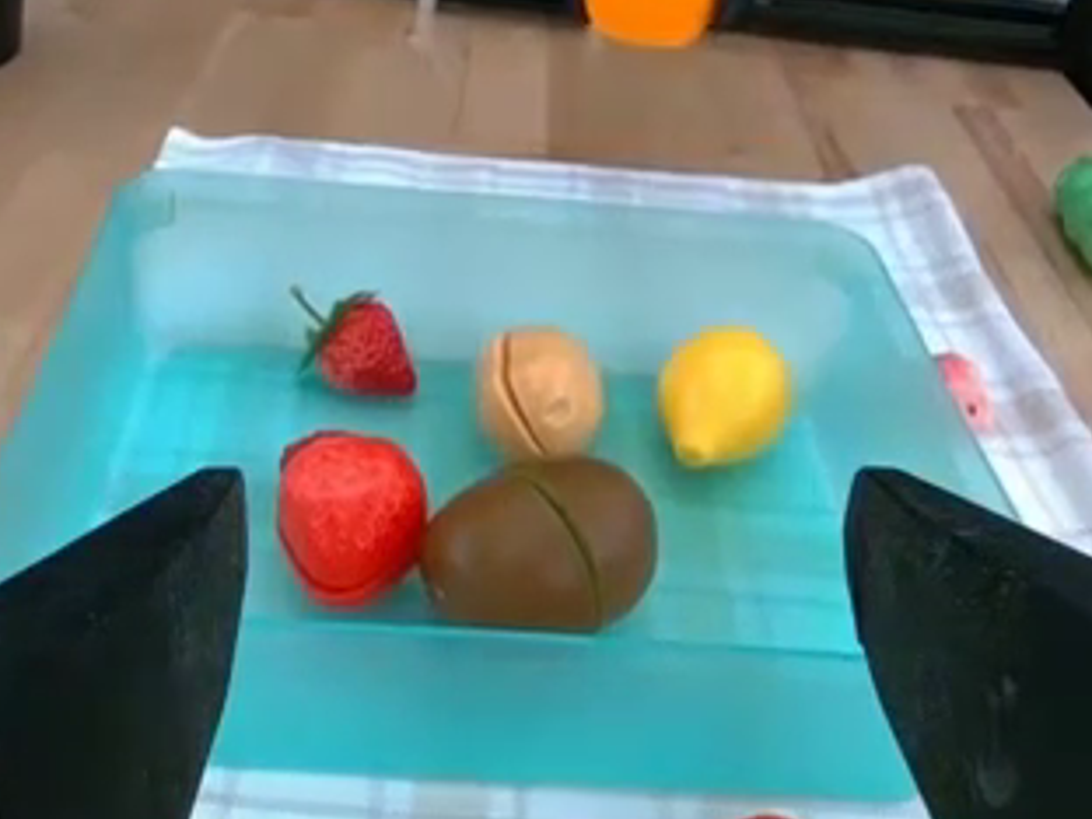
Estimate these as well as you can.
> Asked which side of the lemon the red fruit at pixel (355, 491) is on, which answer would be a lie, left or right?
right
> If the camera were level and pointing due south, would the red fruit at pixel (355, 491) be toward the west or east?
east
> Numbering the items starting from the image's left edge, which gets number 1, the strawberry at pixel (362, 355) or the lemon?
the strawberry
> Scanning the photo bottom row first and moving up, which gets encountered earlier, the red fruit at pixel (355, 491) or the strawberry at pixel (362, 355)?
the red fruit
